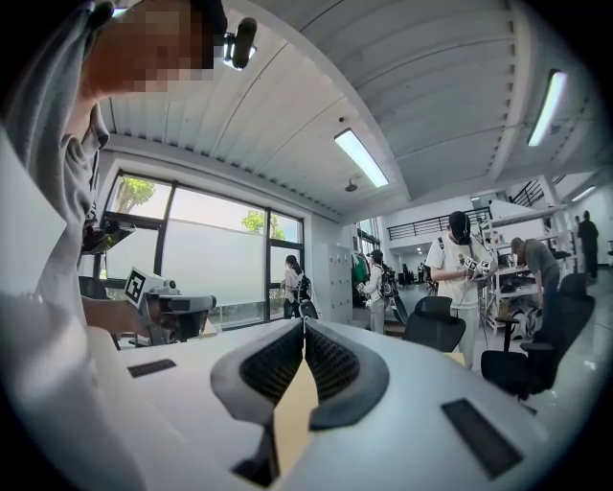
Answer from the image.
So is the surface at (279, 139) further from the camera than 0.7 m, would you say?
Yep.
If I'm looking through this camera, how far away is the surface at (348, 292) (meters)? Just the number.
3.03
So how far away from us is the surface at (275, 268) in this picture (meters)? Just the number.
2.73
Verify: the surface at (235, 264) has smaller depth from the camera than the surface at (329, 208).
Yep.
